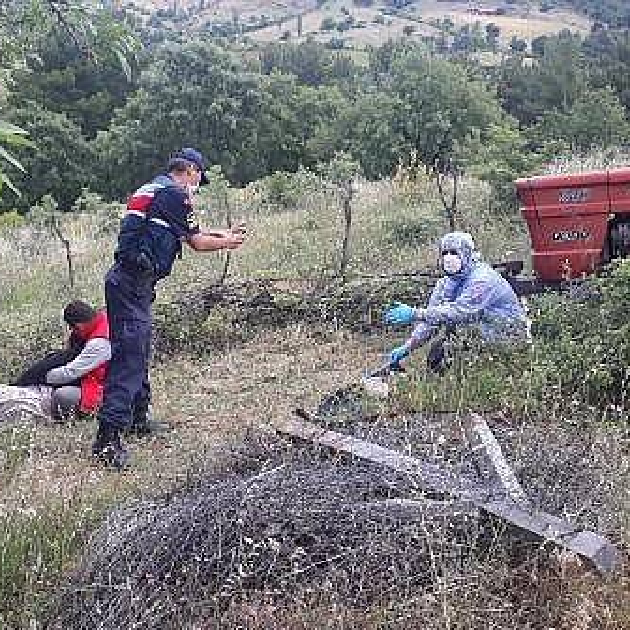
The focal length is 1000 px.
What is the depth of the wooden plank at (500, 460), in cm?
376.4
